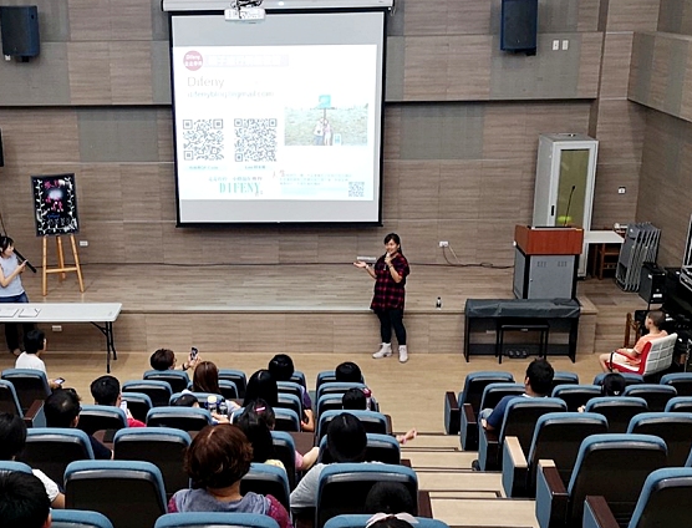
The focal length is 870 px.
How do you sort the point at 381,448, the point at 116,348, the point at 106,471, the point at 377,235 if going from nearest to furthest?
the point at 106,471 → the point at 381,448 → the point at 116,348 → the point at 377,235

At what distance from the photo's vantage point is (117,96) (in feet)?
39.0

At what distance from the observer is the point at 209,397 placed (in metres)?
6.23

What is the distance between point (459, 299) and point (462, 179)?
2027mm

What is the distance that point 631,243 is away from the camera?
40.0 ft

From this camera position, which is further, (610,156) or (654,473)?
(610,156)

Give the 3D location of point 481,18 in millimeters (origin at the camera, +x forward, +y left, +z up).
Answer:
(11969, -1744, 3228)

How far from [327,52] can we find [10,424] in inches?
332

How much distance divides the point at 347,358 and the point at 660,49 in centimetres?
535

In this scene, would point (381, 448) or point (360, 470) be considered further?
point (381, 448)

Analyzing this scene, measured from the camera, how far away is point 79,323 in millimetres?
10356

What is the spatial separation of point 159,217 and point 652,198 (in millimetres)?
6768

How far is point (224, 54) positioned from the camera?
11.7 meters

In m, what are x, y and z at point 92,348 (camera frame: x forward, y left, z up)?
(10.52, 3.17, -1.05)

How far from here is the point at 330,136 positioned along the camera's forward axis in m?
12.0

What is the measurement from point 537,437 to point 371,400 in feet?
7.07

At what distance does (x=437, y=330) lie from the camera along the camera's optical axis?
1094cm

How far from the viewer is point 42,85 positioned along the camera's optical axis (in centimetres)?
1182

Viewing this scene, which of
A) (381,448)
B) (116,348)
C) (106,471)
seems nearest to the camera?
(106,471)

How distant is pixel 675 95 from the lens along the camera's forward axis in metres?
10.9

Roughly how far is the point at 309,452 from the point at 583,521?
61.5 inches

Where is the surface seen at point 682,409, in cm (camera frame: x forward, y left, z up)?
(599, -221, -97)

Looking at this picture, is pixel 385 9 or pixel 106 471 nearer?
pixel 106 471
